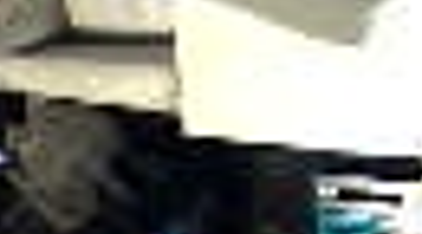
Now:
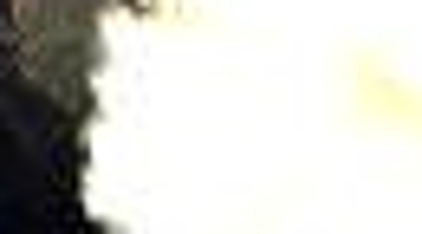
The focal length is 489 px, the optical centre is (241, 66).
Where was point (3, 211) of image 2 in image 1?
out of view
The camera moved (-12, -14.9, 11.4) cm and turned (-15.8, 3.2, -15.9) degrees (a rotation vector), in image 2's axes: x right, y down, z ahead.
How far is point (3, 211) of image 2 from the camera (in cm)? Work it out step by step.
Same point in image 1: out of view, so can't triangulate
Depth by eye ≈ 62.4 cm
